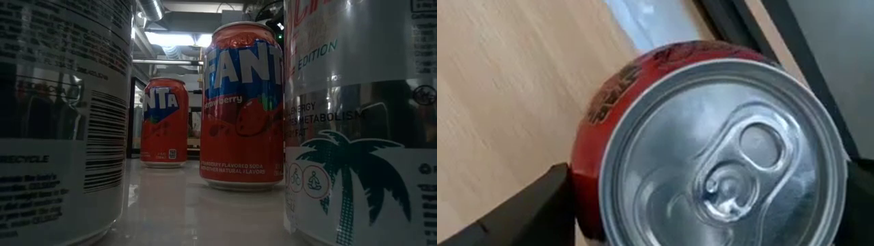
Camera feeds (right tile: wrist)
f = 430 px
the red can near x=712, y=196 depth value (cm): 9.5
